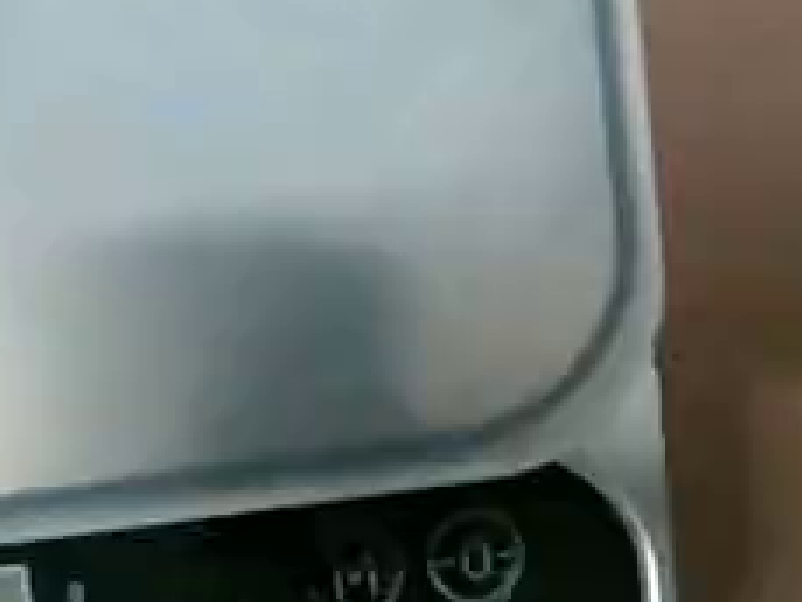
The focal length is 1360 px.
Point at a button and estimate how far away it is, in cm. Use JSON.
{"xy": [474, 554], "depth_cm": 16.2}
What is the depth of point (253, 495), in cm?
14.4
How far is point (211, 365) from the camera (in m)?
0.143
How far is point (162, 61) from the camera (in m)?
0.140
